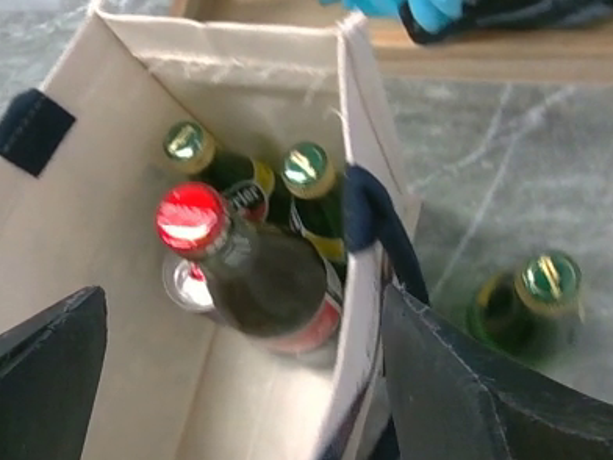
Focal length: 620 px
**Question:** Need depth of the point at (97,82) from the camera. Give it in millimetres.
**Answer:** Approximately 315 millimetres.

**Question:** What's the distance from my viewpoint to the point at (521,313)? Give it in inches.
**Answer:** Somewhere near 13.1 inches.

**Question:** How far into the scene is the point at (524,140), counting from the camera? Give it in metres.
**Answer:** Roughly 0.498 metres.

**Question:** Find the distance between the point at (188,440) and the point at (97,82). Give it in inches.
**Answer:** About 11.7 inches.

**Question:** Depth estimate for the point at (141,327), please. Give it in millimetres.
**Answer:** Looks like 410 millimetres.

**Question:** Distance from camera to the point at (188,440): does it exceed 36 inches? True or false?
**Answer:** false

